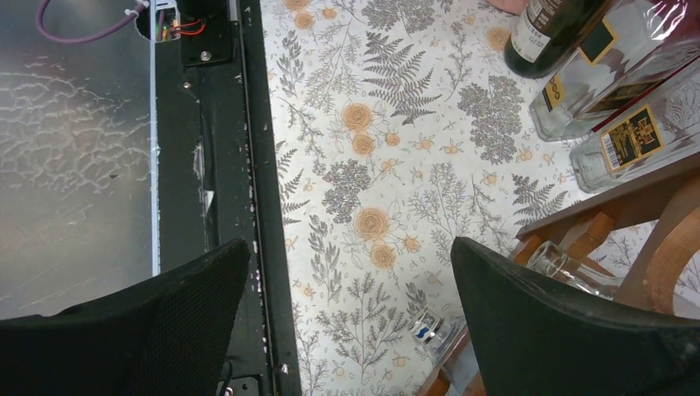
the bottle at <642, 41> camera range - 295 mm
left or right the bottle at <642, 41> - right
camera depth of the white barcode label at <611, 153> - 385 mm
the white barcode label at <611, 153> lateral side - right
